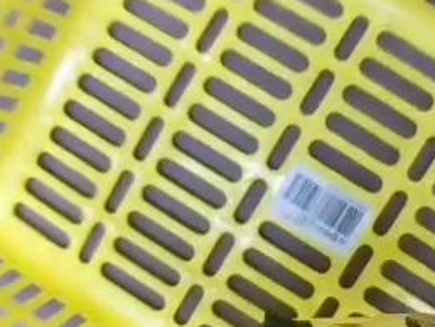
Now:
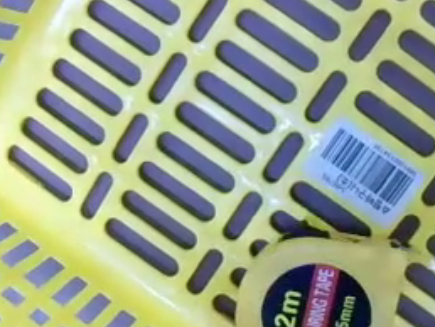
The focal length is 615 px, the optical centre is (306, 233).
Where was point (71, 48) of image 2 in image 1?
[65, 116]
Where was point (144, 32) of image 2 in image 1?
[126, 100]
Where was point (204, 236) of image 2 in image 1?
[187, 274]
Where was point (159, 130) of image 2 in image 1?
[143, 183]
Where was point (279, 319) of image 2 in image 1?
moved
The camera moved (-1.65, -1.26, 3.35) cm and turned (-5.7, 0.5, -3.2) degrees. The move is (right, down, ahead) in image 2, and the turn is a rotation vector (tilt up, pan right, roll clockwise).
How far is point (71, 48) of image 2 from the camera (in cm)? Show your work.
Match in image 1: (65, 116)
Lens distortion: too large to triangulate
Depth by eye ≈ 22.3 cm
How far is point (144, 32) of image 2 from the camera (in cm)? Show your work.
Match in image 1: (126, 100)
Lens distortion: too large to triangulate
Depth by eye ≈ 22.2 cm
